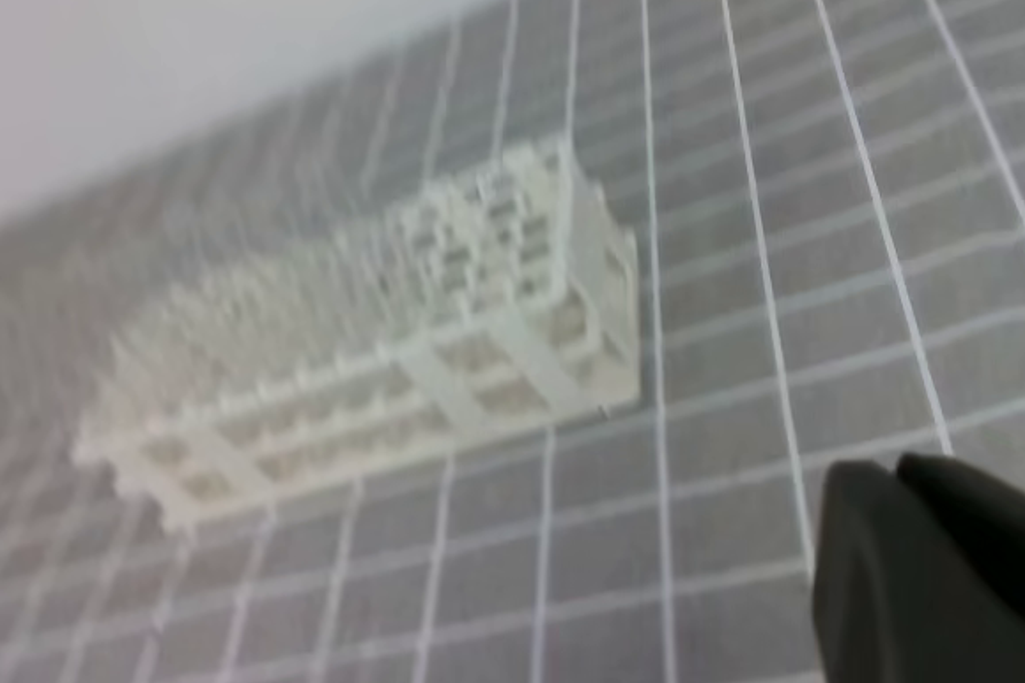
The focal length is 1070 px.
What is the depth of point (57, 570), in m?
0.546
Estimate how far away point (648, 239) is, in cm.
49.2
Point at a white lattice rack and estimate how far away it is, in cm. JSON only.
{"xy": [454, 321], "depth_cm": 41.0}
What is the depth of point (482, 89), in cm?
67.8
